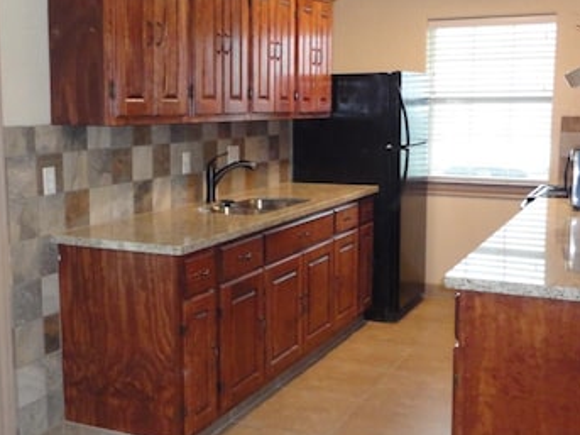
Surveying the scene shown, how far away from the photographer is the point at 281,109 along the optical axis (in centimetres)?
451

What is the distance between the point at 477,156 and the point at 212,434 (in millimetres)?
3206

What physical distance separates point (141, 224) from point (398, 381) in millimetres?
1670

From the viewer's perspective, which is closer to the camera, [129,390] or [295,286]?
[129,390]

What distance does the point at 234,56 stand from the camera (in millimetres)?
3962

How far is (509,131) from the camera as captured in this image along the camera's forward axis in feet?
18.6

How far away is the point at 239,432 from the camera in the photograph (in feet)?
11.6

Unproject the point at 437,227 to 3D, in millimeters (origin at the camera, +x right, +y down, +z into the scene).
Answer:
(1095, 75, 5923)

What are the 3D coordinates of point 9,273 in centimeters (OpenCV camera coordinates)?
(-110, 22, 299)

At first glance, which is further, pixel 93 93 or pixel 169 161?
pixel 169 161

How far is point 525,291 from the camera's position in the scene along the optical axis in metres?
2.37

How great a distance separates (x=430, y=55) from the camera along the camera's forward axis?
19.0 feet

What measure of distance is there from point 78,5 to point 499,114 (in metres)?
3.52

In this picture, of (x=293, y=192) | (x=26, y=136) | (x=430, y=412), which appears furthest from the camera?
(x=293, y=192)

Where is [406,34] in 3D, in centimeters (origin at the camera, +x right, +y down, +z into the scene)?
(85, -134, 577)

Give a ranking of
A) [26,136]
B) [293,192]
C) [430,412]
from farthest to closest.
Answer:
1. [293,192]
2. [430,412]
3. [26,136]

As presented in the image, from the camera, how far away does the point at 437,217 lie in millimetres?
5907

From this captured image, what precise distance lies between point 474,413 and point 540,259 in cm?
58

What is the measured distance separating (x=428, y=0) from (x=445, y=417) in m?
3.15

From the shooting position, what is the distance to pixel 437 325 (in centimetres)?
526

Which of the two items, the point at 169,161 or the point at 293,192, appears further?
the point at 293,192

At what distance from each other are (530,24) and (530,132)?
75cm

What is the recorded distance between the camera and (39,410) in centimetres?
320
